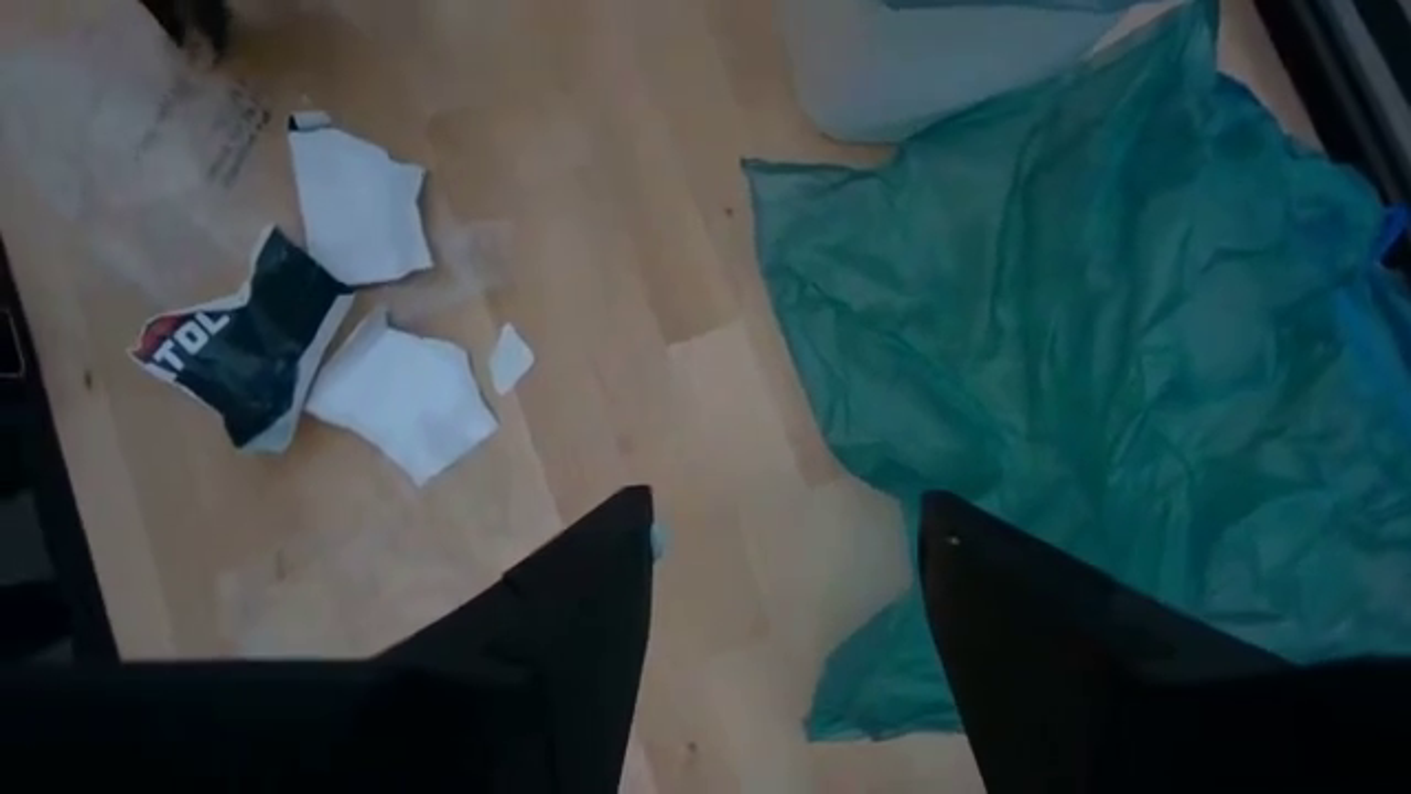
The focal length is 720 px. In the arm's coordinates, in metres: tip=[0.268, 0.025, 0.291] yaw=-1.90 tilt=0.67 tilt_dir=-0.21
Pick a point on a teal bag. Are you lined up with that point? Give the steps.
Teal bag: pixel (1090, 307)
Spot straight below the gripper: (792, 597)
Gap right in the image ≈ 0.147 m
Gap up in the image ≈ 0.133 m
Image right, in the arm's axes = (cos(yaw), sin(yaw)) = (cos(-1.90), sin(-1.90)) = (-0.323, -0.946)
Image up, in the arm's axes = (-sin(yaw), cos(yaw)) = (0.946, -0.323)
Move = gap right · image right + gap up · image up = 0.147 · (-0.323, -0.946) + 0.133 · (0.946, -0.323) = (0.078, -0.182) m
Goal = tip + move = (0.268, 0.025) + (0.078, -0.182) = (0.346, -0.157) m
Distance to move = √(0.078² + (-0.182)²) = 0.198 m
Lined up (within 0.02 m)? 0.198 ≥ 0.02, so no
